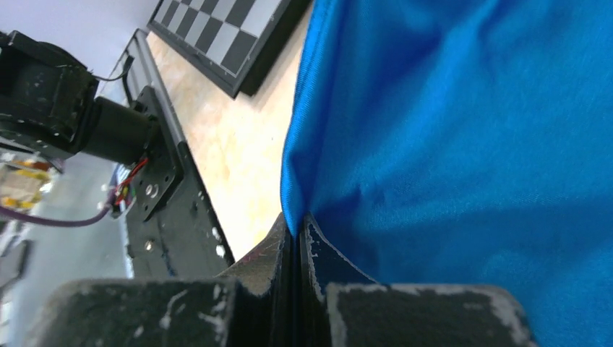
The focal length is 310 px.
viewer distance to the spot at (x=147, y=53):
48.4 centimetres
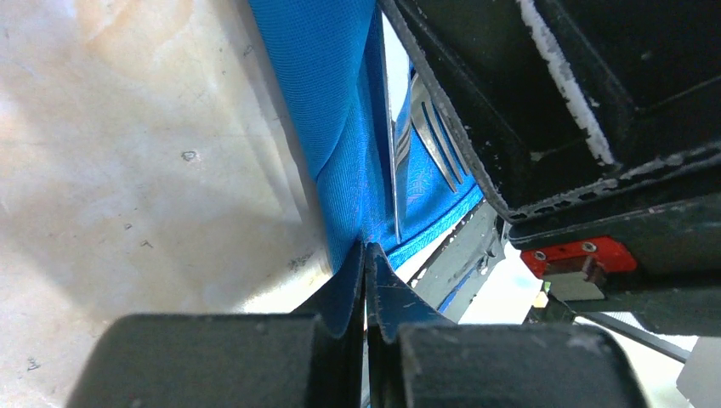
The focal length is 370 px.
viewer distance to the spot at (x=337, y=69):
9.8 centimetres
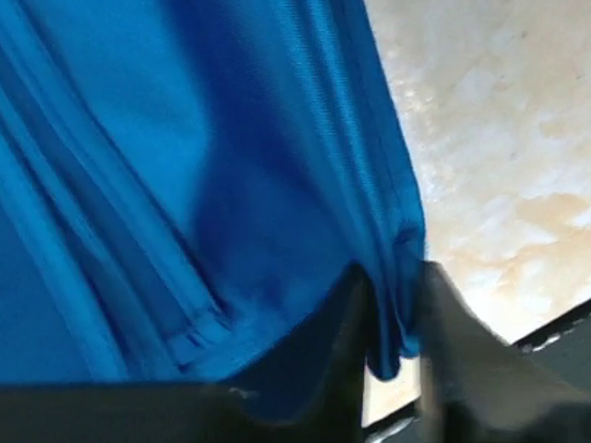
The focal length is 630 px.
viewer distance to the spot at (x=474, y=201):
20.6 centimetres
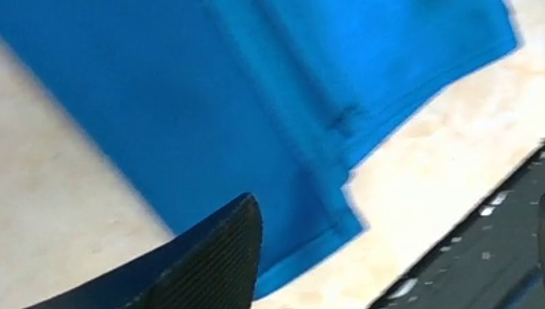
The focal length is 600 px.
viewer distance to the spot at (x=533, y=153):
29.8 centimetres
